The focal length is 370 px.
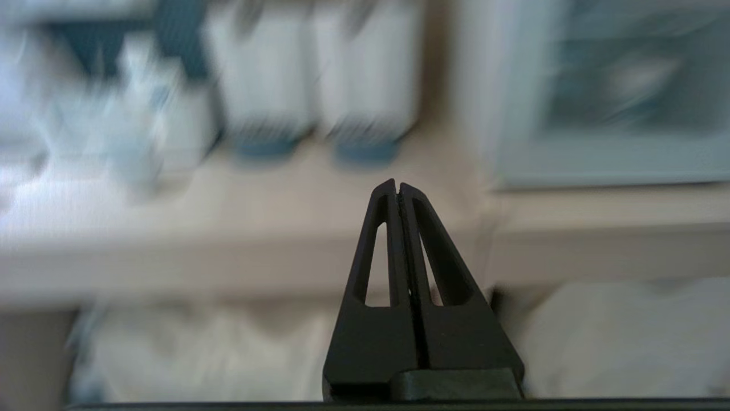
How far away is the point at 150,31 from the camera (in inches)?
28.31

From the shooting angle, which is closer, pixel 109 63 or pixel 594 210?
pixel 594 210

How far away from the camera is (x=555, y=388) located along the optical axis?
0.76 m

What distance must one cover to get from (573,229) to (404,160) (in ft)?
0.98

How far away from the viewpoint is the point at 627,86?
535 millimetres

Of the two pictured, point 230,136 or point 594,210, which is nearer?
point 594,210

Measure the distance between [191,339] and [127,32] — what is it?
62.2 cm

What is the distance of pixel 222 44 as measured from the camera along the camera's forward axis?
676mm

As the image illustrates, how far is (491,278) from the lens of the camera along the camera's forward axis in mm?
529

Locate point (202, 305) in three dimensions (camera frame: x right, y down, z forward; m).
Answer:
(-0.339, 0.198, 0.762)

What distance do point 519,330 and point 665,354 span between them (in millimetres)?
281

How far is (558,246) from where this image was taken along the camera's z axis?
1.620 ft

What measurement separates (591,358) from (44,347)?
111.2 cm

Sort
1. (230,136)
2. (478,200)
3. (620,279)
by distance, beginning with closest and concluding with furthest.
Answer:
1. (478,200)
2. (620,279)
3. (230,136)

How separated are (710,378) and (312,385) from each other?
80.4cm

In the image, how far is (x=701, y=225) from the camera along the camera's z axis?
47.6cm

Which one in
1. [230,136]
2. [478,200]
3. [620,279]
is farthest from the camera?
[230,136]

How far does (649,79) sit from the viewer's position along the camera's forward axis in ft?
1.74

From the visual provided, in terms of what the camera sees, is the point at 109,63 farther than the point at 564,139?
Yes

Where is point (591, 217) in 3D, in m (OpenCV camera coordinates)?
(0.299, 0.010, 0.487)

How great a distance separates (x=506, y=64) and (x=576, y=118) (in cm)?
13.4

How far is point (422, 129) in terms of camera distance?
0.77 metres

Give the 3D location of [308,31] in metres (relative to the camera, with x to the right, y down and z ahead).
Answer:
(-0.109, -0.337, 0.698)
